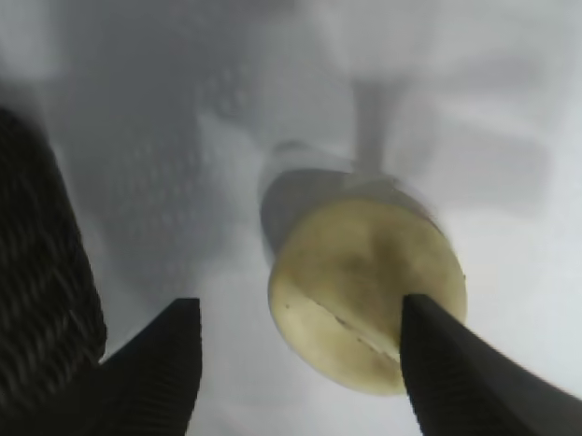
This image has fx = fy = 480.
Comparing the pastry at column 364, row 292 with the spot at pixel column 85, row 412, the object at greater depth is the pastry at column 364, row 292.
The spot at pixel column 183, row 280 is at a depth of 20.6 centimeters.
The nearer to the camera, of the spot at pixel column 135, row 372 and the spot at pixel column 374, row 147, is the spot at pixel column 135, row 372.
